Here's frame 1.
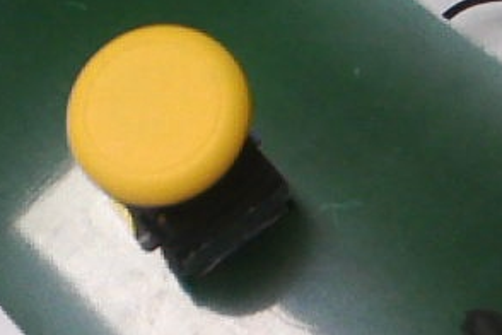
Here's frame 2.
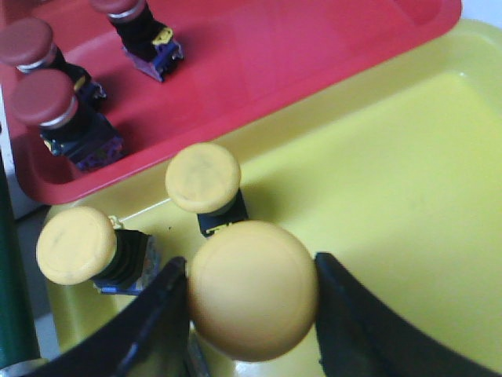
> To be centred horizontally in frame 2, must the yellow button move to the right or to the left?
Right
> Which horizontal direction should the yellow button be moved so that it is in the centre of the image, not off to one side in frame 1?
Right
